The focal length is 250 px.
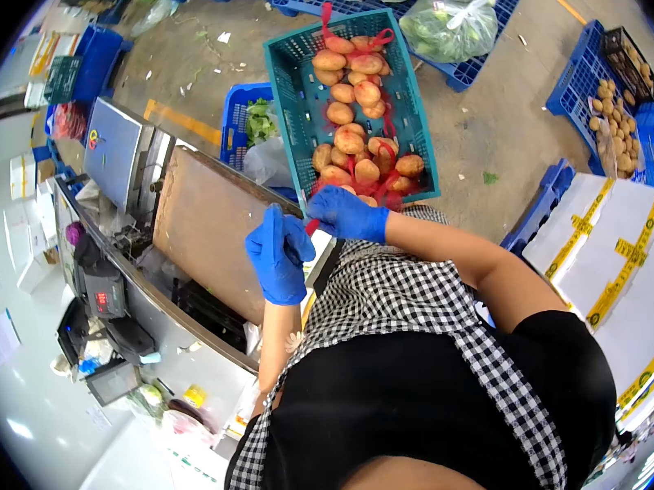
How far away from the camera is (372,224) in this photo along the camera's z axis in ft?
1.29

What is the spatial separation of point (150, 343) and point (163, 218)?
553 millimetres

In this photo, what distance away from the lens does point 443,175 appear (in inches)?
44.77

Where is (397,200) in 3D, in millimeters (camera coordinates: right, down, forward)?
(190, -123, 662)

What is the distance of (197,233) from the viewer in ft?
2.77

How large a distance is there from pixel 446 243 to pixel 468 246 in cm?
3.5

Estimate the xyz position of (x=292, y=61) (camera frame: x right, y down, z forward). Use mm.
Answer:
(-134, -655, 720)

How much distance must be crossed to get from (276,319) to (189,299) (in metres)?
1.28

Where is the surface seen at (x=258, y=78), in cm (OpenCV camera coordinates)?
(-39.7, -93.4, 115.6)

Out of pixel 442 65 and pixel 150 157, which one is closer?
pixel 442 65

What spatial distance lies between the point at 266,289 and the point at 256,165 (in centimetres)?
68.3

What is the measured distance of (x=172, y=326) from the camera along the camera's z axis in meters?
0.76

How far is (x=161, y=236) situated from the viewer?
0.89 metres

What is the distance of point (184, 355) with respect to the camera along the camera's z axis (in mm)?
821

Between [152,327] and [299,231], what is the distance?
0.93 m

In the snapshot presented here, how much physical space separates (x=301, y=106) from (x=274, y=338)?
0.79 metres

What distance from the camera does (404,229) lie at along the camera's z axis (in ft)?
1.23

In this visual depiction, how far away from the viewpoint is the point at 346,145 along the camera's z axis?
2.370 feet

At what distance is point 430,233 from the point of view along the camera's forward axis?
0.36 metres
